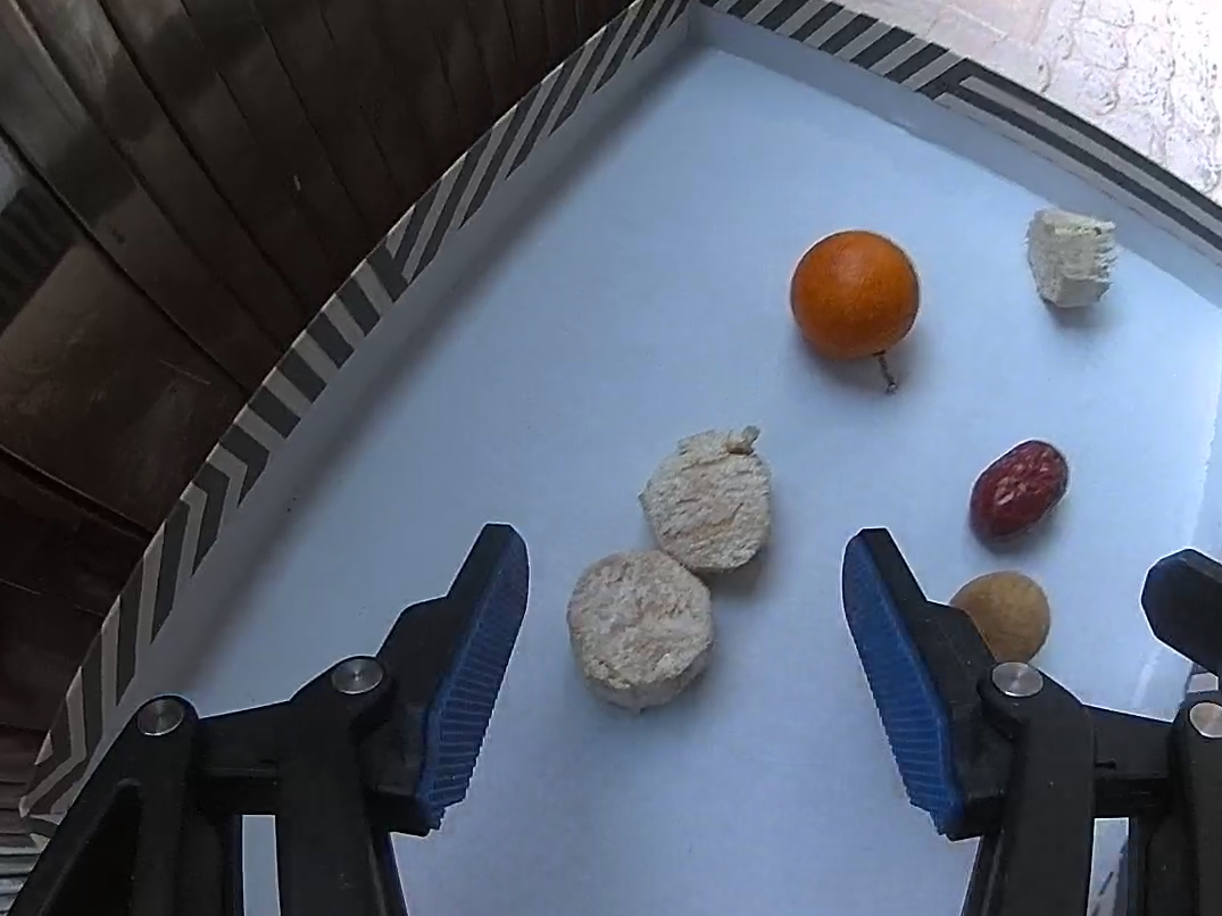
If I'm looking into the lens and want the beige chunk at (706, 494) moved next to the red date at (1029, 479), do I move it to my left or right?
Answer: Left.
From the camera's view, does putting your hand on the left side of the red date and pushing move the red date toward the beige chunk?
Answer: No.
